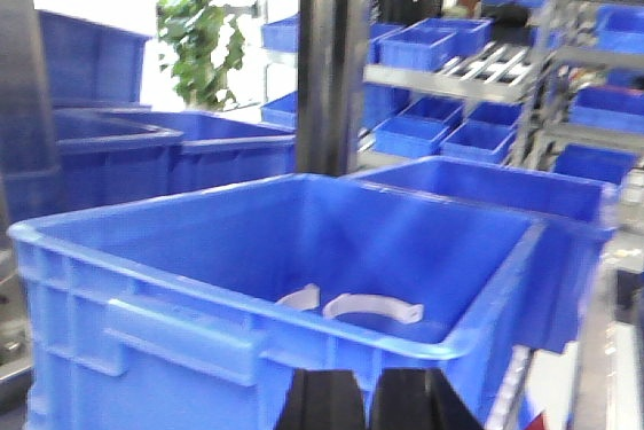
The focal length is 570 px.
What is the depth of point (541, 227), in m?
0.60
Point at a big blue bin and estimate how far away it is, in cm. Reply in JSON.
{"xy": [220, 151], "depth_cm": 89.7}
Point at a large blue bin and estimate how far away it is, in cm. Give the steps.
Position in the image: (93, 60)
Endpoints: (82, 98), (94, 24)
Apparent size = sqrt((94 - 82)^2 + (98 - 24)^2) = 75 px
Actual size: about 15.3 cm
Distance = focal length * actual size / apparent size = 570 * 15.3 / 75 = 116.3 cm
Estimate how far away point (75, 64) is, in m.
1.16
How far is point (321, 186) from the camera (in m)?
0.73
